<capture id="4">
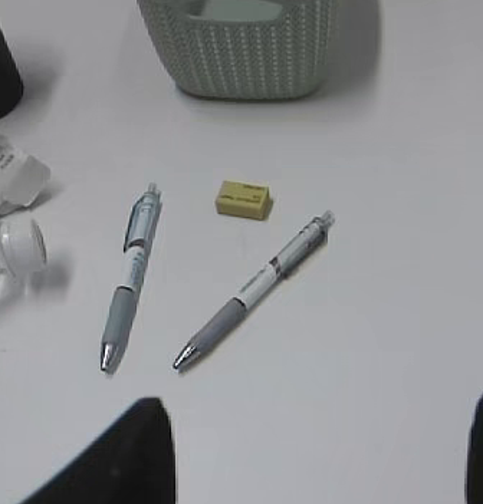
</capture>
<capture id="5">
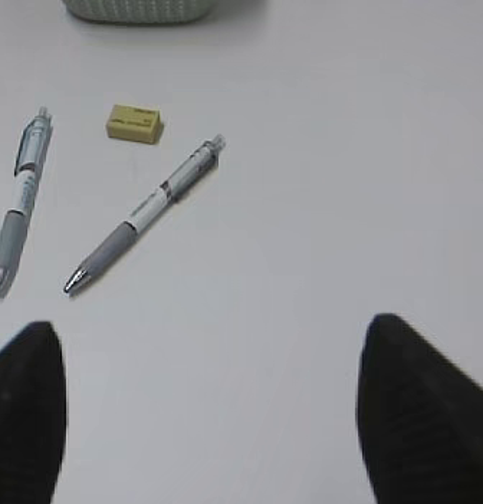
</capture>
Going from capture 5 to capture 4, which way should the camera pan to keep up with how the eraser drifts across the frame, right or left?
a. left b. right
b
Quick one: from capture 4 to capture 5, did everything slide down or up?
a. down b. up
b
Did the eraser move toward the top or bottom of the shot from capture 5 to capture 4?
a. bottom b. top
a
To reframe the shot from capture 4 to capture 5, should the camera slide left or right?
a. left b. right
b
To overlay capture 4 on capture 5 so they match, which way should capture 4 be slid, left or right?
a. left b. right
a
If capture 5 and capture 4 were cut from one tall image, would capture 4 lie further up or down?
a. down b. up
b
